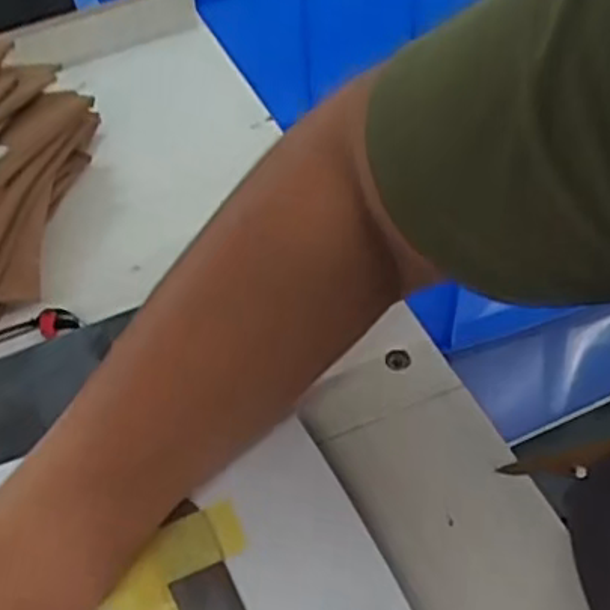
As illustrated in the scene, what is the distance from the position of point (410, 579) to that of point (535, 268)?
128 mm

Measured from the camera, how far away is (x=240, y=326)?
33.2cm

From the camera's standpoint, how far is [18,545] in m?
0.29

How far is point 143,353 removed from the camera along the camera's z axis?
0.32 m

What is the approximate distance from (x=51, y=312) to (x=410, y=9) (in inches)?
24.53

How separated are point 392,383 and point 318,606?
12.7 centimetres

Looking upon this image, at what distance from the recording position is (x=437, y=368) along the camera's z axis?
415 mm

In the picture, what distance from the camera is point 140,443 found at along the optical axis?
1.045 feet

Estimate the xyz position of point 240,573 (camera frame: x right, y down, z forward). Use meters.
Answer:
(-0.026, 0.106, 0.329)

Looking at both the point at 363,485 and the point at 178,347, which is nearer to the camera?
the point at 178,347

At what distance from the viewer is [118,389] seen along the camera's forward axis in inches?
12.45

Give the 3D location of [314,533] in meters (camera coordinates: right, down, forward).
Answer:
(0.004, 0.093, 0.341)

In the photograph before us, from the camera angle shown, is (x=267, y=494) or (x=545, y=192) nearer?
(x=545, y=192)

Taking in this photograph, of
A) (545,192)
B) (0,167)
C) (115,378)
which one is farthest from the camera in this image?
(0,167)

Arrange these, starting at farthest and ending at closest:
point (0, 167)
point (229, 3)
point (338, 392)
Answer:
point (229, 3) → point (0, 167) → point (338, 392)

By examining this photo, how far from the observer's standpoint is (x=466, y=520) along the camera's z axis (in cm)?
35.9

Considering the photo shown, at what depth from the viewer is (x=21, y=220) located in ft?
1.49

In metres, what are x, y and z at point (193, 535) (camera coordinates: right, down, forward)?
(-0.045, 0.093, 0.339)

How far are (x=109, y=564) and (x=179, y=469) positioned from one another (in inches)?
1.77

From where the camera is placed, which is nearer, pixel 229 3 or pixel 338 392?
pixel 338 392

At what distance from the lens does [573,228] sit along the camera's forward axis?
0.28 m

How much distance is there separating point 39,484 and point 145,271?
0.621 feet

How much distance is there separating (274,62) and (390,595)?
2.326 feet
